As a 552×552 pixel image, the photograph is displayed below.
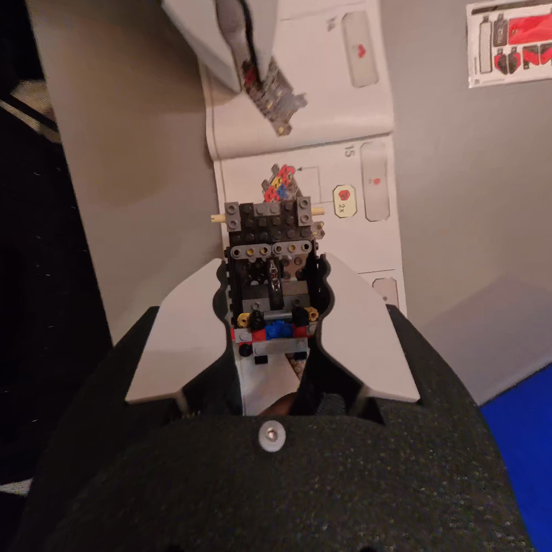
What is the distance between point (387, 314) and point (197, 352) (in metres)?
0.068

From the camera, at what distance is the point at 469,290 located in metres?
0.167

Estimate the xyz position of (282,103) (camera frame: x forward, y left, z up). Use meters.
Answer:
(0.165, -0.005, 0.123)

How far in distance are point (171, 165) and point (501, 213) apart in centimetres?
24.0

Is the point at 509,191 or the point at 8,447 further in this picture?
the point at 8,447

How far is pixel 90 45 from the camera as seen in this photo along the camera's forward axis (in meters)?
0.170

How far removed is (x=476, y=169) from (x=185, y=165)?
20.8 centimetres

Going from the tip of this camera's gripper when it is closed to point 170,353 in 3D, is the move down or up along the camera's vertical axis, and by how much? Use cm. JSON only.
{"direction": "down", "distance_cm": 3.4}

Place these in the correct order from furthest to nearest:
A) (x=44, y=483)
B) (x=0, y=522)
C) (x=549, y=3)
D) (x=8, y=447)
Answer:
1. (x=0, y=522)
2. (x=8, y=447)
3. (x=549, y=3)
4. (x=44, y=483)

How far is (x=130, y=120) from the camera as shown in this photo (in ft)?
0.565

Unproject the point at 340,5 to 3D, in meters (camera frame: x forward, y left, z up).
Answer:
(0.159, -0.044, 0.186)

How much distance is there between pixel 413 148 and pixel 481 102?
0.175 ft

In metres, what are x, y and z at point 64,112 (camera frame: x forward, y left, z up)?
(0.174, 0.159, 0.123)

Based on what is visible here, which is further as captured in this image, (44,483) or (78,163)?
(78,163)

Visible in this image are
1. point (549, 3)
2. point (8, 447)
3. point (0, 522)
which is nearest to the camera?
point (549, 3)

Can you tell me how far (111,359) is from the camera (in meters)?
0.070

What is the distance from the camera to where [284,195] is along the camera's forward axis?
16.9 centimetres

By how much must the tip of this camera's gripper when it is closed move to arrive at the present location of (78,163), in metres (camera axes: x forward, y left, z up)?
(0.033, 0.149, 0.076)

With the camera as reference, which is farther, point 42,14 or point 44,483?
point 42,14

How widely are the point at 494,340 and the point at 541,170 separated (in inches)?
4.80

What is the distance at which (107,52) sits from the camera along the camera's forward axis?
0.170m

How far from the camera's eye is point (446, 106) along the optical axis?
160 millimetres

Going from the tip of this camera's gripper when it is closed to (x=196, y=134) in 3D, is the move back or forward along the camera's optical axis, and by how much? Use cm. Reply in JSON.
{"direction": "forward", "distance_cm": 2.6}

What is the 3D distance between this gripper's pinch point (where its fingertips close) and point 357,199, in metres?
0.079

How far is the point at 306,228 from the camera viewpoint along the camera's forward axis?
5.34 inches

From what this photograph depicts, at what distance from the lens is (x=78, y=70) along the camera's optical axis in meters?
0.172

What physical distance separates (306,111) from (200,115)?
77mm
